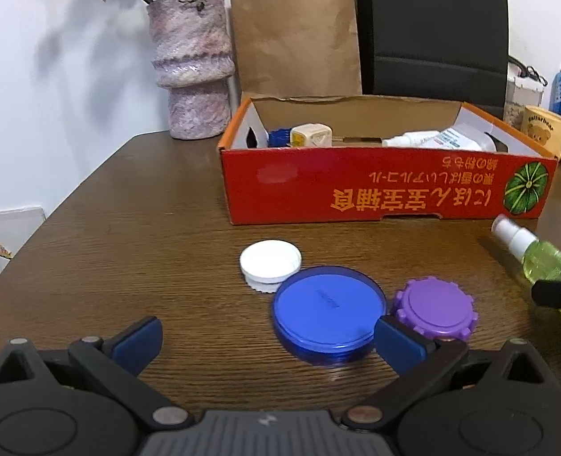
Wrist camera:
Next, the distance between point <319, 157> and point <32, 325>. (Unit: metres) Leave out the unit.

0.257

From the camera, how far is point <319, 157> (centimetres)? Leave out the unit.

25.0

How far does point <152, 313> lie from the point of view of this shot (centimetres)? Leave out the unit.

20.5

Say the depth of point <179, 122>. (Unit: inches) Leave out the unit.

20.0

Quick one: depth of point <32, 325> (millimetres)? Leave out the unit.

190

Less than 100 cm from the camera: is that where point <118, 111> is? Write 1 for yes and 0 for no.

1

